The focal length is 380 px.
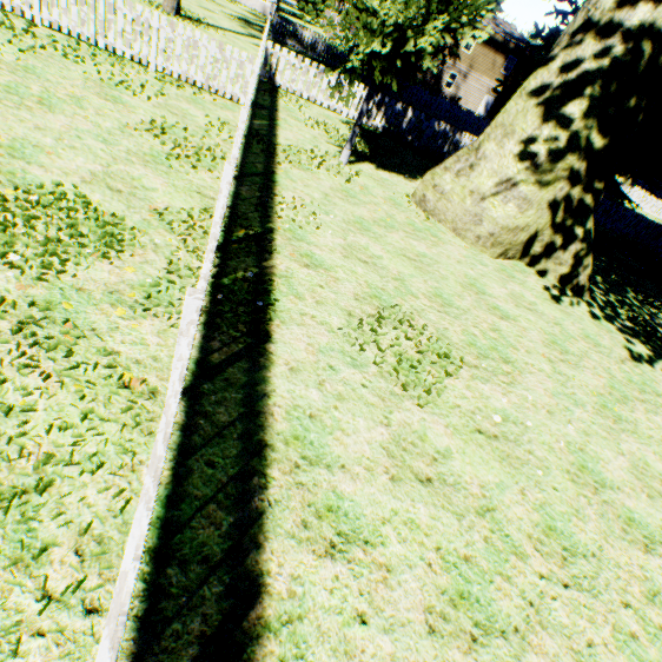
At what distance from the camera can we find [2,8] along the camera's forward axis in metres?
8.82

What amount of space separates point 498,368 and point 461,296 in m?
1.83

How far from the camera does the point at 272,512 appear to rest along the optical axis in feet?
10.5

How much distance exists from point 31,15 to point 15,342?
405 inches

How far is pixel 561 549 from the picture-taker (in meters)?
3.97

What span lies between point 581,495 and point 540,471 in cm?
66

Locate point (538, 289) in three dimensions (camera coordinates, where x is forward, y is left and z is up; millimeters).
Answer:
(9160, -5205, 1066)

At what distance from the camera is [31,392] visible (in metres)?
3.14

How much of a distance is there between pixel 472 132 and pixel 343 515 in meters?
30.9

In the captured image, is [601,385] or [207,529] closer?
[207,529]

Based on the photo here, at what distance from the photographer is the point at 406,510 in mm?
3637

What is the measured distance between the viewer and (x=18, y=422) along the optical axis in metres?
2.99

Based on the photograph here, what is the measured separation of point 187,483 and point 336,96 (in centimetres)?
1498

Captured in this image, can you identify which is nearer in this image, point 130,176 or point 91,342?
point 91,342

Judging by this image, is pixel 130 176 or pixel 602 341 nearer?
pixel 130 176

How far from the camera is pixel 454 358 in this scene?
567 cm

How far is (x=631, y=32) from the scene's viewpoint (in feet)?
22.5

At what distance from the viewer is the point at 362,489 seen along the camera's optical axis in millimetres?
3623

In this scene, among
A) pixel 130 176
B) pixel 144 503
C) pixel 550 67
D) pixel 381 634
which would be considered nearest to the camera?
pixel 144 503

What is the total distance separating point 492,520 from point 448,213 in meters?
7.67

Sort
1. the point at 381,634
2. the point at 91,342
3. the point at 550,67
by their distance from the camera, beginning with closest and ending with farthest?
the point at 381,634 < the point at 91,342 < the point at 550,67

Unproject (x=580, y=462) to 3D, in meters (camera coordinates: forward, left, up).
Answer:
(5.06, -3.39, -1.77)

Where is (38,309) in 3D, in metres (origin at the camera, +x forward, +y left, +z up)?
(3.71, 2.78, 0.22)
